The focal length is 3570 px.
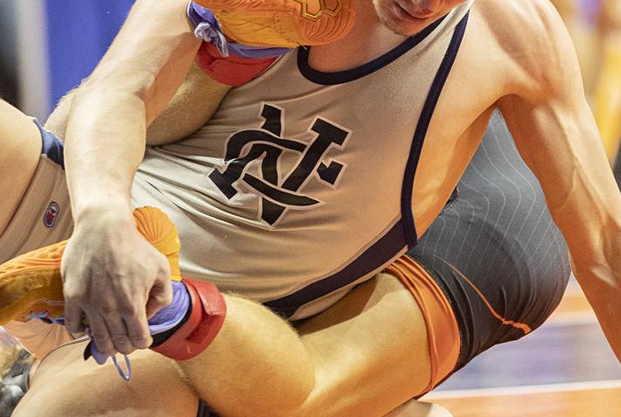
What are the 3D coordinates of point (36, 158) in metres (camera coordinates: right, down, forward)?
(-0.40, -0.07, 5.21)

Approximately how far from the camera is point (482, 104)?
5.21 m

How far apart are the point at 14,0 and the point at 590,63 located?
12.0ft

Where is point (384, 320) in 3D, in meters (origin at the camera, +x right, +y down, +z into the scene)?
(0.11, 0.17, 5.43)

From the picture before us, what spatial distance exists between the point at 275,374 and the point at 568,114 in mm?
620

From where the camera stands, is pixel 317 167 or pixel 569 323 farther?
pixel 569 323

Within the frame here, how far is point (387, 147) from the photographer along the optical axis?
16.9ft

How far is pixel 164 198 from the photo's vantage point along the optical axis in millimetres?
5391

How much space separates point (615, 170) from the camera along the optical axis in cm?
1347

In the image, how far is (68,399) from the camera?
195 inches

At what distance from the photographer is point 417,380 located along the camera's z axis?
5.48 m

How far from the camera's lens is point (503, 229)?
5.85m

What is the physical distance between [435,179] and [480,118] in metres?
0.12

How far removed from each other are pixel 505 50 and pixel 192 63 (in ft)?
1.49

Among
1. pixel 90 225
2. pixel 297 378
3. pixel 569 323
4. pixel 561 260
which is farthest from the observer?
pixel 569 323

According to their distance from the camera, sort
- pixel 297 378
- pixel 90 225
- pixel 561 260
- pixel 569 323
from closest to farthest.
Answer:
1. pixel 90 225
2. pixel 297 378
3. pixel 561 260
4. pixel 569 323

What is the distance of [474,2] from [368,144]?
10.6 inches

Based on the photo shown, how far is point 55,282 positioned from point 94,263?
14 cm

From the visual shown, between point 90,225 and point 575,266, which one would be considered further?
point 575,266

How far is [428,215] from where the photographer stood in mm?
5454

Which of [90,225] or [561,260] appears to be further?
[561,260]

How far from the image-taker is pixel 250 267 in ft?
17.4

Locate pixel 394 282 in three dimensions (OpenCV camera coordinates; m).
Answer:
(0.13, 0.12, 5.56)
